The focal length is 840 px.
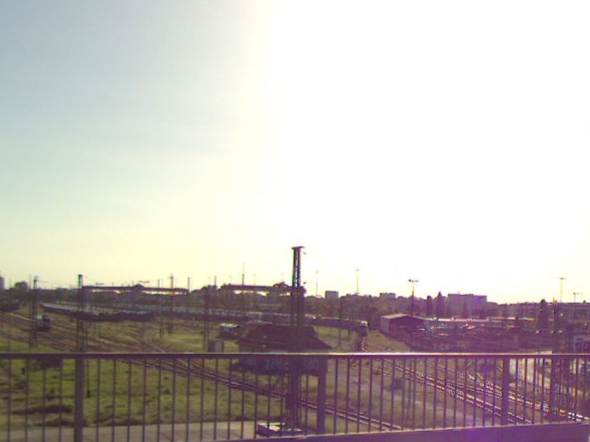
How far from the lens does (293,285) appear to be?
67407 millimetres

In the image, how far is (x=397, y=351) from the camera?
929cm

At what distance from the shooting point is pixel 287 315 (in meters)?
67.0

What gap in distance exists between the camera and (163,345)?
862 centimetres

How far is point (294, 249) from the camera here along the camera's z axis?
6767cm

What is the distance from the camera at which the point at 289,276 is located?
67324mm
